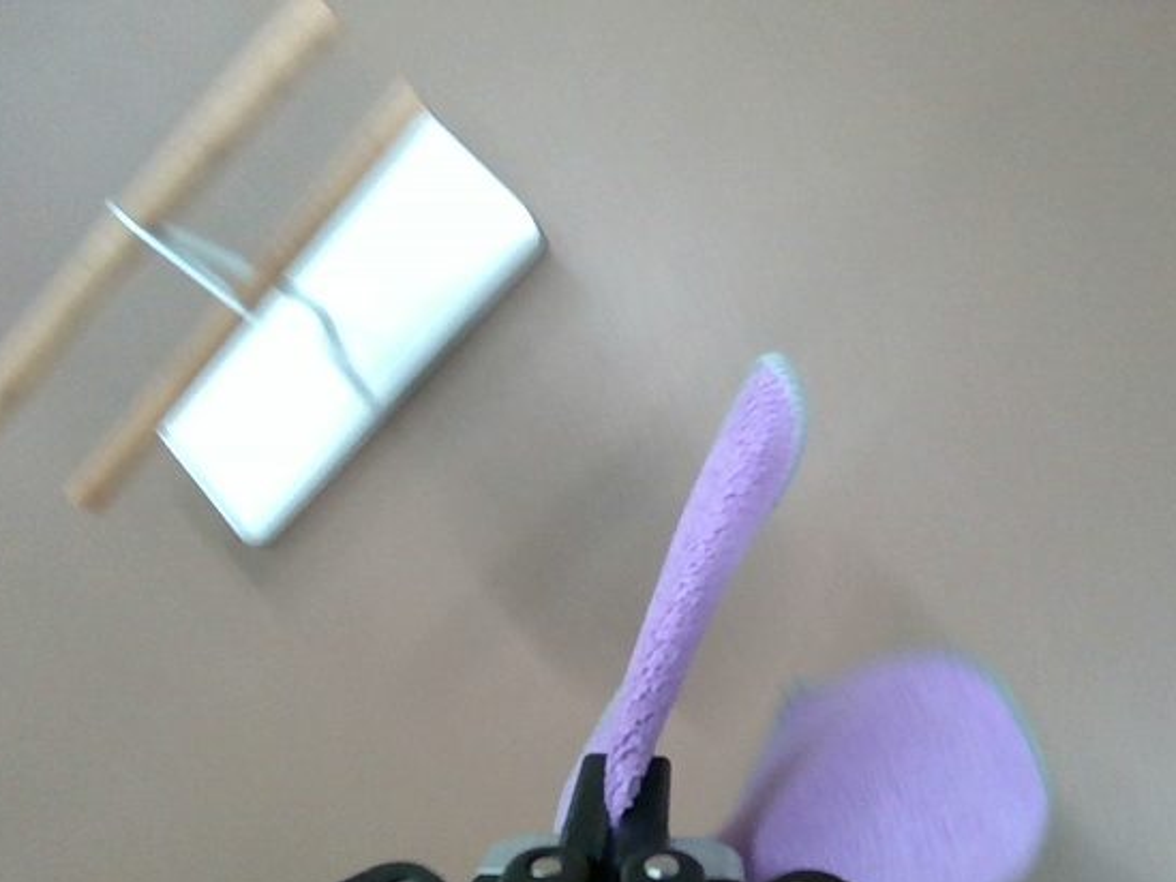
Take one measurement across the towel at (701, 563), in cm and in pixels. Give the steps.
Actual size: about 8.1 cm
Edge pixels: (606, 757), (793, 377)
Size in the image = sqrt((793 - 606)^2 + (757 - 377)^2) = 424 px
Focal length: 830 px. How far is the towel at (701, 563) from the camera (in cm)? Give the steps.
Depth = focal length * actual size / size in the image = 830 * 8.1 / 424 = 15.9 cm
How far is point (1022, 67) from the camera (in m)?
0.395
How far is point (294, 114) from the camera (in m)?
0.485
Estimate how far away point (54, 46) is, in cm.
52.7
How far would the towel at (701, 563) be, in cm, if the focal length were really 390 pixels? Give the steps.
Depth = focal length * actual size / size in the image = 390 * 8.1 / 424 = 7.5 cm
